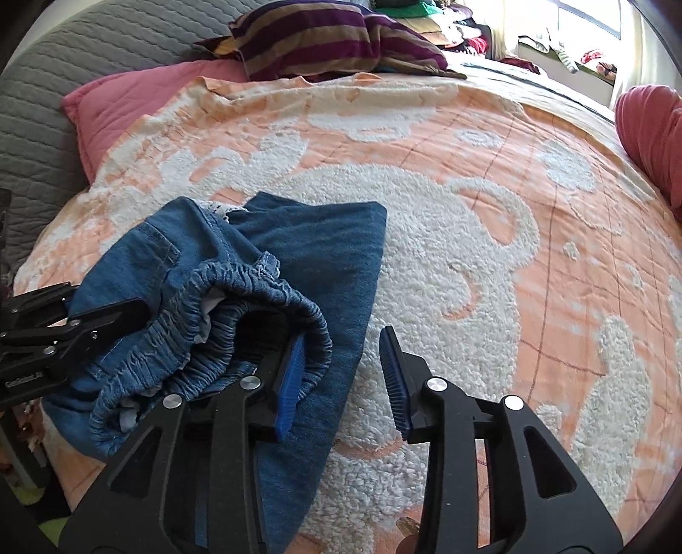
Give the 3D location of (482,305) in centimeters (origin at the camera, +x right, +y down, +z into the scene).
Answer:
(8.9, 2.1, 14.5)

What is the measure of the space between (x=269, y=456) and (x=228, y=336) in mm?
55

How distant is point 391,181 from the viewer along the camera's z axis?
22.7 centimetres

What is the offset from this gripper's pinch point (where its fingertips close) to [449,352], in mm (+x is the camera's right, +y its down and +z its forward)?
(59, 7, 1)

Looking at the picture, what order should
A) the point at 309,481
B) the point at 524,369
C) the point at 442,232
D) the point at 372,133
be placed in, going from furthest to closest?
the point at 372,133 > the point at 442,232 > the point at 524,369 > the point at 309,481

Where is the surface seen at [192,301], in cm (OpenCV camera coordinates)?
(-5.5, 1.1, 8.7)

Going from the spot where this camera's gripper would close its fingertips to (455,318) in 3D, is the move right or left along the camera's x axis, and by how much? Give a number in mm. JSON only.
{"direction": "right", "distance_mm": 67}

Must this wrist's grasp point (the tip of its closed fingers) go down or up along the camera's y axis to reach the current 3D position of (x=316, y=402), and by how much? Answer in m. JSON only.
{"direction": "down", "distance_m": 0.020}

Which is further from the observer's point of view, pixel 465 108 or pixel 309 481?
pixel 465 108

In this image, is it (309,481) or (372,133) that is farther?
(372,133)

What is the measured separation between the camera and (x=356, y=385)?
123 millimetres

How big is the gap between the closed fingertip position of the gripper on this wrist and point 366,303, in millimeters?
25

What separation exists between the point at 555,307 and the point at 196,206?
25.8 centimetres

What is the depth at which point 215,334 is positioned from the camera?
0.100m

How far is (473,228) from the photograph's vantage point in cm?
18.4

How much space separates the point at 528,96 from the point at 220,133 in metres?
0.764

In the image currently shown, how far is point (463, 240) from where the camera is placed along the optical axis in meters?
0.177

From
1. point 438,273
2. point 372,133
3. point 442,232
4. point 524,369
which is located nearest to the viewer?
point 524,369

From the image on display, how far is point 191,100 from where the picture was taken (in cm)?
39.8

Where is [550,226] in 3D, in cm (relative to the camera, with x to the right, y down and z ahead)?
(18.8, -4.1, 17.7)

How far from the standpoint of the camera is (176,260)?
0.126m

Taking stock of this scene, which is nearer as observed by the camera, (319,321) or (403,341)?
(319,321)

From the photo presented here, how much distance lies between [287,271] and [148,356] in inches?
3.38

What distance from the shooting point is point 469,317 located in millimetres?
142

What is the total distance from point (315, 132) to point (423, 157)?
0.157 metres

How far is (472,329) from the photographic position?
0.448ft

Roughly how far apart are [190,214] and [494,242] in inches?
8.65
